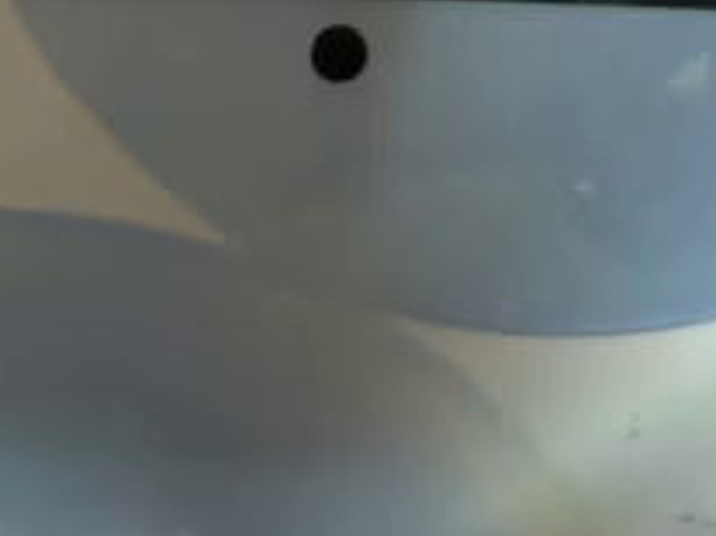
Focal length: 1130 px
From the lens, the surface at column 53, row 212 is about 0.075 m away.
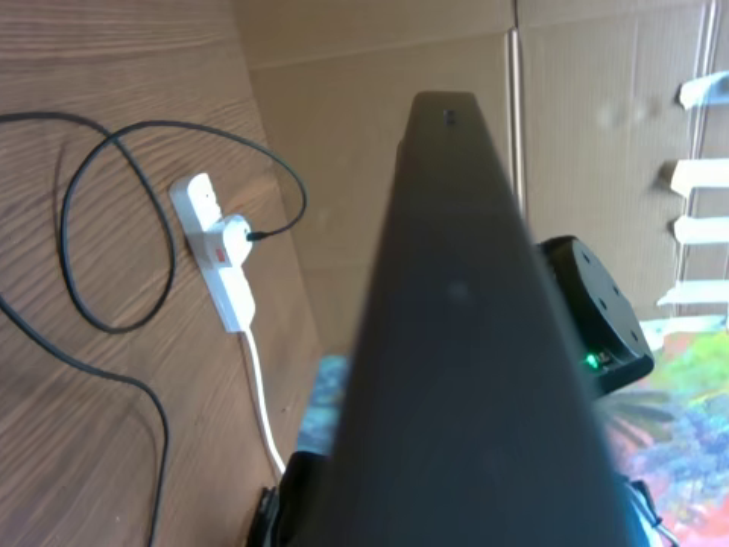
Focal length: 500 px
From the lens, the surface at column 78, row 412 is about 0.395 m away.
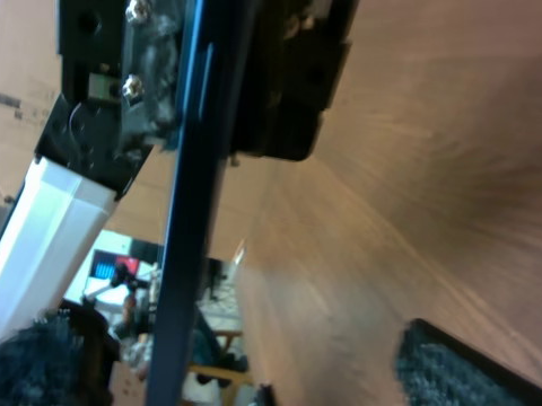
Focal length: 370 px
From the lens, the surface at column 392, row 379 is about 0.399 m away.
